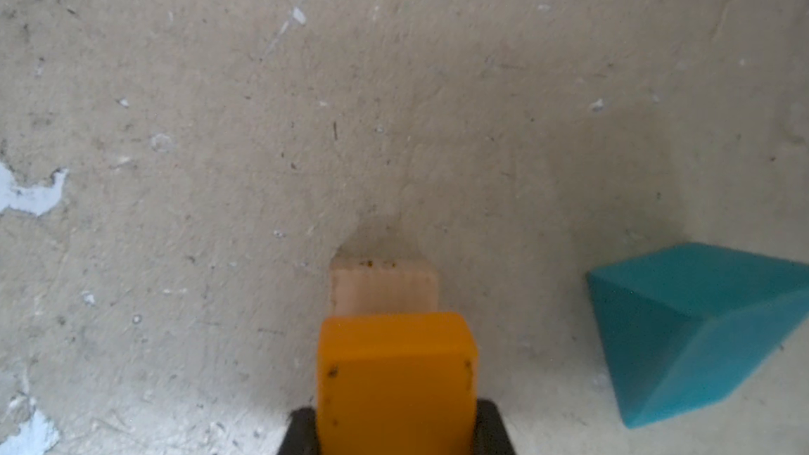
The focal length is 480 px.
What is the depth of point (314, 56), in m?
0.12
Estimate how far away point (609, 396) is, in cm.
12.4
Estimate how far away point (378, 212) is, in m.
0.12
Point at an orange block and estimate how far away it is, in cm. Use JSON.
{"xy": [397, 361], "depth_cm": 8.5}
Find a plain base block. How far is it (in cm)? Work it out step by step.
Position in the image: (384, 292)
Edge pixels: (330, 286), (439, 286)
Size in the image = 439 - 330 = 109 px
Actual size ~ 2.4 cm
Distance from the camera = focal length * actual size / size in the image = 480 * 2.4 / 109 = 10.6 cm
